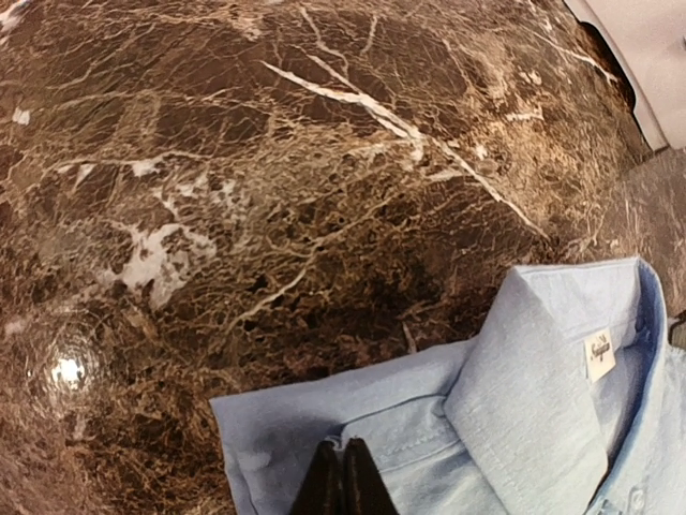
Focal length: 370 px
[request] How far away from the viewer does the spot at pixel 614,148 sit?
[reply] 9.5 inches
[request] I want to know how far the spot at pixel 303,226 is from the camera.
[reply] 5.2 inches
[request] Which of these is closer to the viewer: the spot at pixel 406,155 or the spot at pixel 51,333?
[reply] The spot at pixel 51,333
